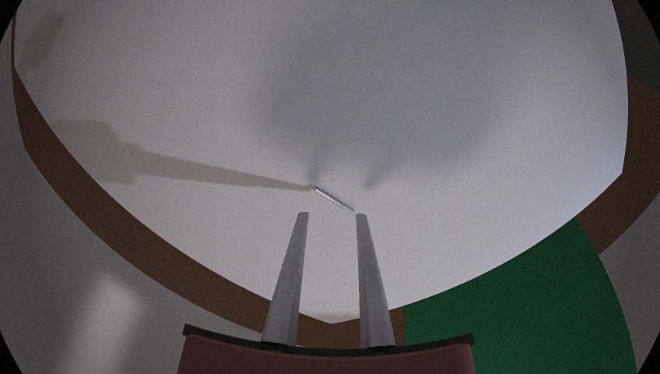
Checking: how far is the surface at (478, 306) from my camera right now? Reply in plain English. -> The surface at (478, 306) has a depth from the camera of 0.403 m.
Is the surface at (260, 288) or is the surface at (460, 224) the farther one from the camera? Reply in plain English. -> Of the pair the surface at (260, 288) and the surface at (460, 224), the one farther out is the surface at (260, 288).
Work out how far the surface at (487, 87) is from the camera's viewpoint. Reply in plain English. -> From where the picture was taken, the surface at (487, 87) is about 0.097 m away.
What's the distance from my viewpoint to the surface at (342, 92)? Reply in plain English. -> The estimated depth of the surface at (342, 92) from the camera is 0.111 m.
